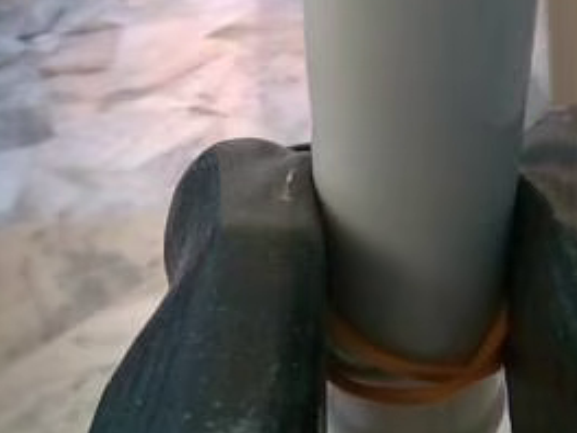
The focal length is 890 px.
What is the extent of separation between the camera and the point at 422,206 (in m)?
0.078

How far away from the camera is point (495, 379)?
3.73 inches

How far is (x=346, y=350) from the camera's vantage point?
0.296 ft

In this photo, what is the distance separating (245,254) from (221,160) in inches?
0.78

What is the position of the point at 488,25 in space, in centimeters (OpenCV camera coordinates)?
(1.6, -1.5, 6.9)

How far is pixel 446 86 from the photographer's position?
71 millimetres

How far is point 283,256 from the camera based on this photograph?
0.247ft

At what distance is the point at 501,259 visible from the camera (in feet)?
0.280

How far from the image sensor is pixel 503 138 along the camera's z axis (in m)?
0.077

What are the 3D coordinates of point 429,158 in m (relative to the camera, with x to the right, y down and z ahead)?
(0.012, -0.005, 0.075)

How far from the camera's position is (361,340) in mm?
90

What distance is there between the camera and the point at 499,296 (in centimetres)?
8.9

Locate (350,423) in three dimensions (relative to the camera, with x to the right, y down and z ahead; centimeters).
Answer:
(0.7, 2.2, 9.7)

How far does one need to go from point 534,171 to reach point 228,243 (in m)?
0.031
